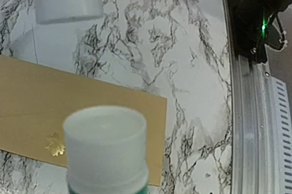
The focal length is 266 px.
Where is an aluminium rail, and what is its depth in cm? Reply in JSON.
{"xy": [254, 155], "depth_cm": 31.7}
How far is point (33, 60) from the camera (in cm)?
31.0
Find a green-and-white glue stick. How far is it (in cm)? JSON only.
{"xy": [106, 187], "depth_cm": 5.0}
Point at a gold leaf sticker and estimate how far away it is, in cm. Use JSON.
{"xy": [56, 145], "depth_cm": 26.6}
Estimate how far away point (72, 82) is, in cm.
30.6
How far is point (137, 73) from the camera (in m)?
0.335
